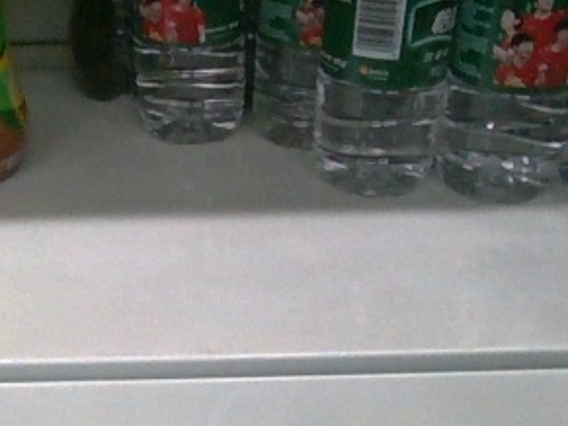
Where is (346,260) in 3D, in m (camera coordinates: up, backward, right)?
(-0.022, -0.363, 0.027)

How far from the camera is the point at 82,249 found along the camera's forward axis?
359 mm

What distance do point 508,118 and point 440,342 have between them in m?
0.132

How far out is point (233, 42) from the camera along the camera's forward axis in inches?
17.48

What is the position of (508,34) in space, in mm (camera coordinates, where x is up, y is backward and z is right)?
(81, -371, 100)

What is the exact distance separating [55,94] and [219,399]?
30.5 centimetres

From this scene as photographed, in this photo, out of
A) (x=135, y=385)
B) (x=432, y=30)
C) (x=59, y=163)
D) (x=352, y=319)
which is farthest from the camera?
(x=59, y=163)

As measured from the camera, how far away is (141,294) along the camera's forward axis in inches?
13.02

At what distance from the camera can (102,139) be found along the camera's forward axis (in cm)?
46.8

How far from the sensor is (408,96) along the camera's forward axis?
0.387 metres

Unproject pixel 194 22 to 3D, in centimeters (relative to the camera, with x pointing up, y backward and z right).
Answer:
(10.3, -42.6, -4.9)

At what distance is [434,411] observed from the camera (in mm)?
308

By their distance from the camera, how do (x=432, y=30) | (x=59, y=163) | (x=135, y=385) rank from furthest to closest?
(x=59, y=163)
(x=432, y=30)
(x=135, y=385)

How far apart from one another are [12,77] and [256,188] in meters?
0.140

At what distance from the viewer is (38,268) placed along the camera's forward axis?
0.342 metres

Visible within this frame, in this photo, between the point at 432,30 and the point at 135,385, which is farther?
the point at 432,30

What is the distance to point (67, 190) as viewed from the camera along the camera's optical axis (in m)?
0.409

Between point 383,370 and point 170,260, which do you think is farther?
point 170,260

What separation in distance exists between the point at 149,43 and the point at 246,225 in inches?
5.00

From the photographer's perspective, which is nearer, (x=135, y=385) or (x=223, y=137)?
(x=135, y=385)

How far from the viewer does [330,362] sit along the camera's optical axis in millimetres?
304

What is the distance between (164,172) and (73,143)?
6.8cm

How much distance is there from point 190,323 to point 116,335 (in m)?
0.031
